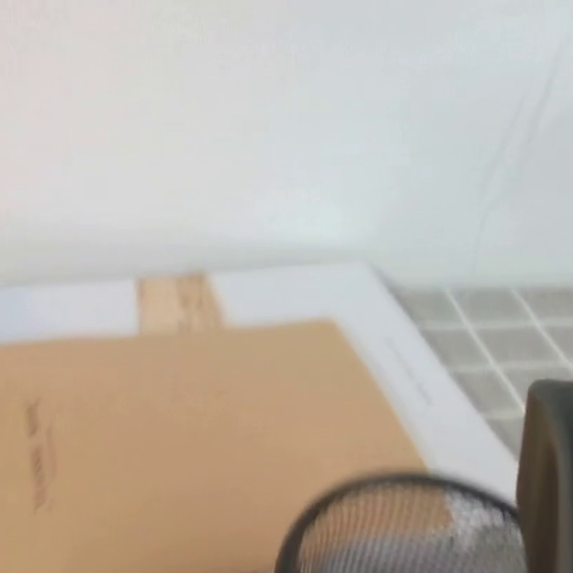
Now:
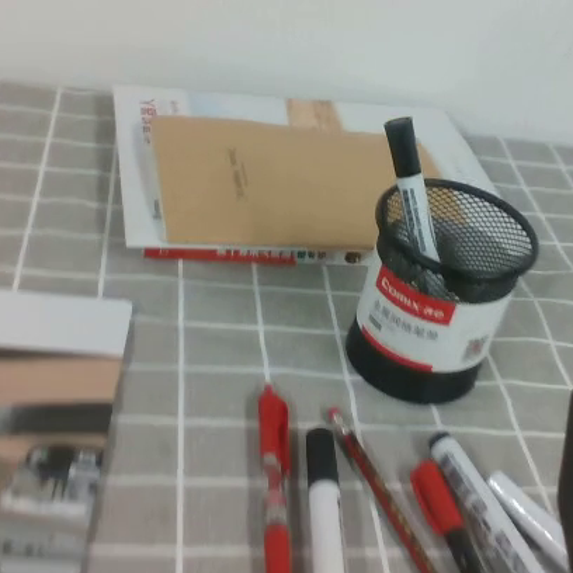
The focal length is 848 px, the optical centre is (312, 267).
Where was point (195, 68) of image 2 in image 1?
out of view
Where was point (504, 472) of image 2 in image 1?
out of view
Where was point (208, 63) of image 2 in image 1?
[7, 245]
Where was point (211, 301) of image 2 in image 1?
out of view
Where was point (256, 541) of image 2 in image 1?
out of view
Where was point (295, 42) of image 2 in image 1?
[135, 201]
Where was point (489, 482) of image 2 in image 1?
out of view
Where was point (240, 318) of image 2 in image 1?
out of view
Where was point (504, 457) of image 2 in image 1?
out of view
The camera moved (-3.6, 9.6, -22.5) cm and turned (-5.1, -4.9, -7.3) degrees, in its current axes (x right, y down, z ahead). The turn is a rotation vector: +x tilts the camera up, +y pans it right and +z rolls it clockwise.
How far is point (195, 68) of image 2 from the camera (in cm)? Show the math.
In image 1: out of view, so can't triangulate
Depth by eye ≈ 70.4 cm
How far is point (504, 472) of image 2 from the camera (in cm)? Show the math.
In image 1: out of view, so can't triangulate
Depth by eye ≈ 45.5 cm
